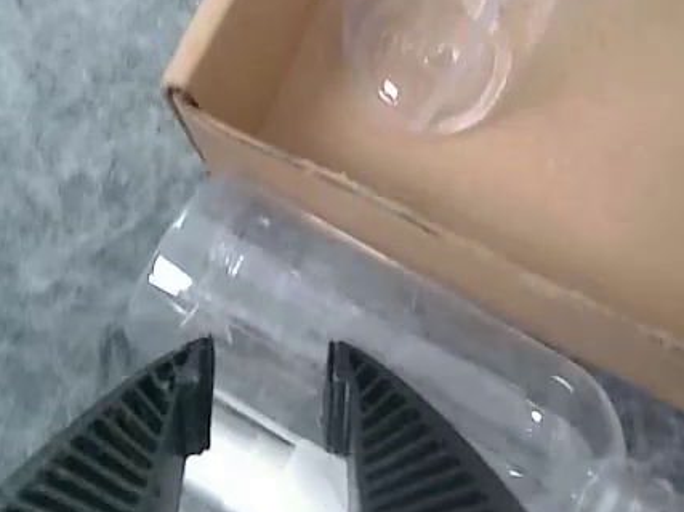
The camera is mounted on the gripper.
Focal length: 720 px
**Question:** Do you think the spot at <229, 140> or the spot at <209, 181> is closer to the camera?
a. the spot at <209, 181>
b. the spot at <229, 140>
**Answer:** b.

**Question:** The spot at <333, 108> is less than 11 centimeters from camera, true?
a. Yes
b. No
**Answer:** b.

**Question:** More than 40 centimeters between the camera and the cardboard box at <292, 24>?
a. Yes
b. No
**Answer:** b.

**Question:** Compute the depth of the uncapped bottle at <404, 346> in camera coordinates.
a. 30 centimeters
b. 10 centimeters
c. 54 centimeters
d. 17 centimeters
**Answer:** d.

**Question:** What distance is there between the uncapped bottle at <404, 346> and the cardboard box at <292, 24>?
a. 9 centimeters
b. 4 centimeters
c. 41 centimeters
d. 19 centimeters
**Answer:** a.

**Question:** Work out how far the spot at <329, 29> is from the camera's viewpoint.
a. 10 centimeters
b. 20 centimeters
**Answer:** b.

